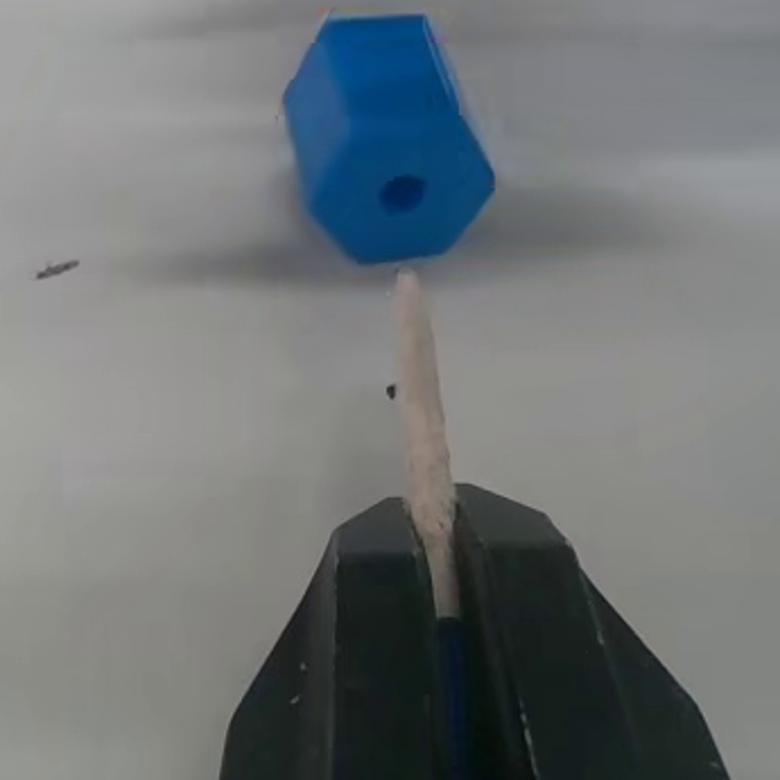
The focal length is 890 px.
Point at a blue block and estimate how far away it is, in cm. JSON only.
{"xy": [387, 136], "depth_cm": 13.3}
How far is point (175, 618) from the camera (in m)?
0.116
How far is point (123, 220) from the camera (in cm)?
16.1
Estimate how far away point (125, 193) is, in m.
0.165
